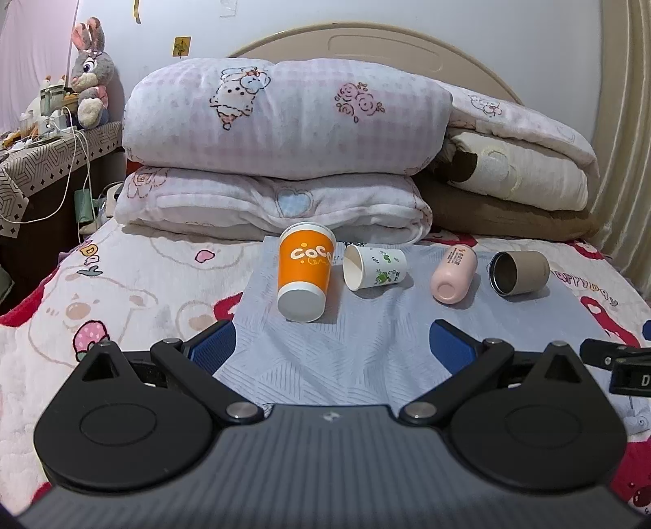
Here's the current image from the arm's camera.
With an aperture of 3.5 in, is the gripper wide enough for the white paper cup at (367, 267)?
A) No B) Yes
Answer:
B
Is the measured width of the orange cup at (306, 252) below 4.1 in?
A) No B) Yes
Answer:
B
